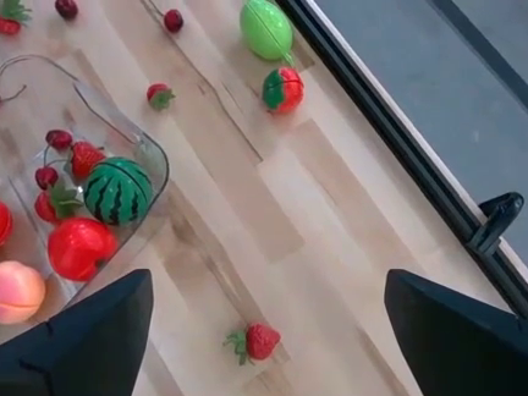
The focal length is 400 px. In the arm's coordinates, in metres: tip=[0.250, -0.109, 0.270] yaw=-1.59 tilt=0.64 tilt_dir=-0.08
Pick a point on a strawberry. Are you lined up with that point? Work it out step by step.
Strawberry: at (259, 340)
Going straight down, the gripper lands at: (240, 320)
Offset right in the picture: about 0.016 m
Offset up in the picture: about -0.018 m
Picture right, in the arm's axes = (cos(yaw), sin(yaw)) = (cos(-1.59), sin(-1.59)) = (-0.019, -1.000)
Picture up, in the arm's axes = (-sin(yaw), cos(yaw)) = (1.000, -0.019)
Move = offset right * picture right + offset up * picture up = 0.016 * (-0.019, -1.000) + (-0.018) * (1.000, -0.019) = (-0.018, -0.016) m
New position = tip + move = (0.250, -0.109) + (-0.018, -0.016) = (0.232, -0.125) m
Length of the move = sqrt((-0.018)^2 + (-0.016)^2) = 0.024 m
Lined up (within 0.02 m)? 0.024 >= 0.02, so no
